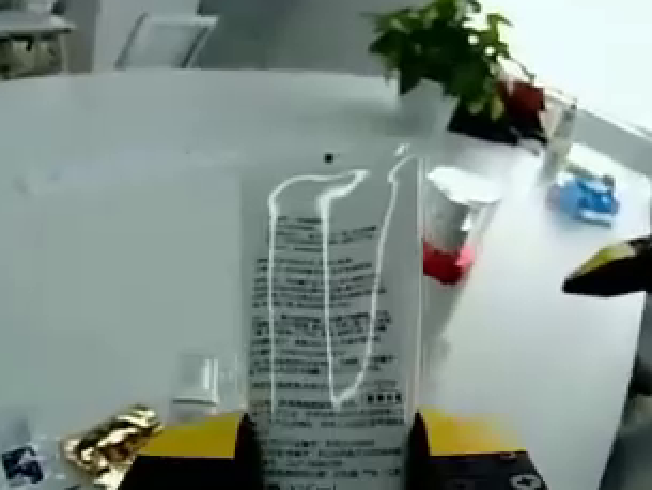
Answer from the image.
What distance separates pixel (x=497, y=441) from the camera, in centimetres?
8.6
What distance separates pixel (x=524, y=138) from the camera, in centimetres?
125.0
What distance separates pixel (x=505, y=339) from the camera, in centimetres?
39.5
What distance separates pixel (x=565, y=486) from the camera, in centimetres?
25.3
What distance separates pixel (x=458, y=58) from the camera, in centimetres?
90.6
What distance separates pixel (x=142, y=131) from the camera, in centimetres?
64.1
